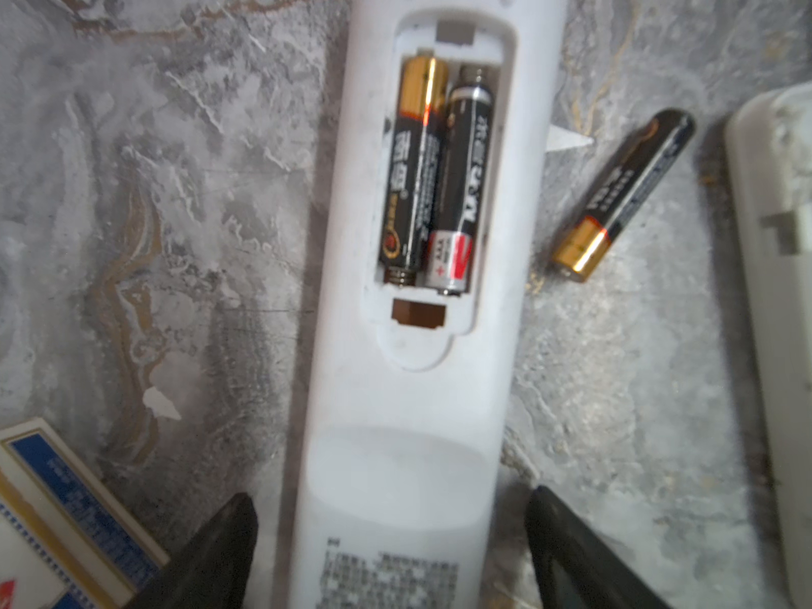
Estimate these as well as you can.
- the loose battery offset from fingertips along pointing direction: 0.024 m.
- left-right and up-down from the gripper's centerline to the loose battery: Right: 0.058 m, up: 0.075 m.
